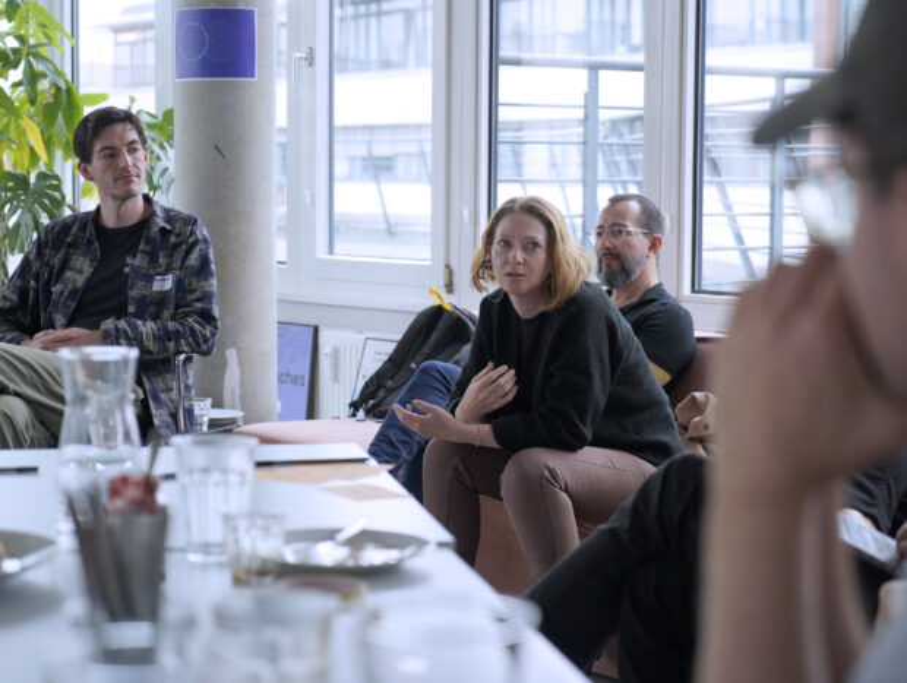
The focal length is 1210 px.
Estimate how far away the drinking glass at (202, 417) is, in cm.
439.8
